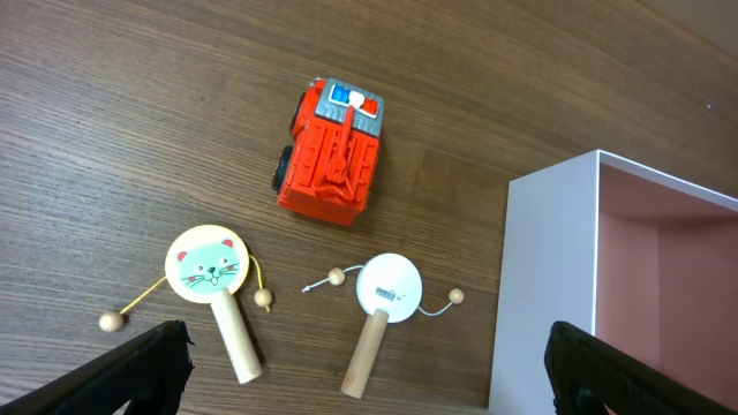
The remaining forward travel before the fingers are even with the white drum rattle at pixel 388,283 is fifteen centimetres.
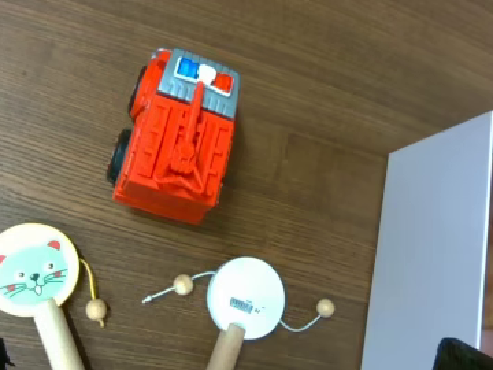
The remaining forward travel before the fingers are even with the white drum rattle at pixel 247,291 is fifteen centimetres.
